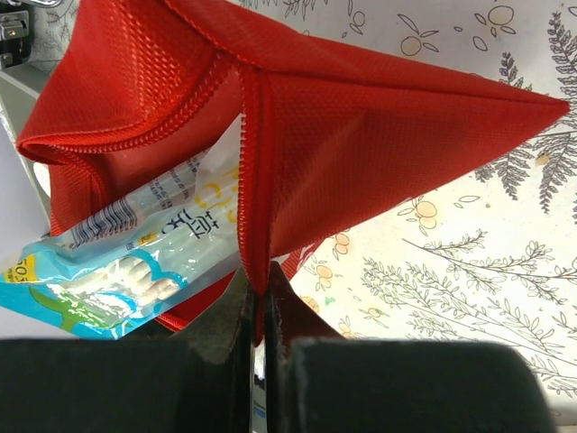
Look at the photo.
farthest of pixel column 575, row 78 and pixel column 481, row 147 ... pixel column 575, row 78
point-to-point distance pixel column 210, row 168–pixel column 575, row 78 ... 13.3 centimeters
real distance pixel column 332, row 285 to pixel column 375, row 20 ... 17.2 centimeters
